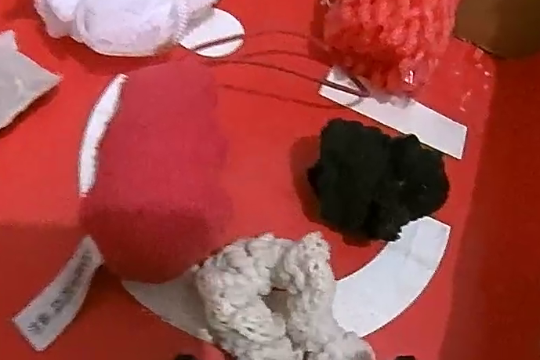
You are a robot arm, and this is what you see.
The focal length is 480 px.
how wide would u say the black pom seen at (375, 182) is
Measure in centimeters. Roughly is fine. 4
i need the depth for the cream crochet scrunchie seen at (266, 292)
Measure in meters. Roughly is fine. 0.13
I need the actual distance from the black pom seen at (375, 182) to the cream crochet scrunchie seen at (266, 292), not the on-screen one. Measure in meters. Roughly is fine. 0.05
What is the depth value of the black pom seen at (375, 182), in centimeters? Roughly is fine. 14
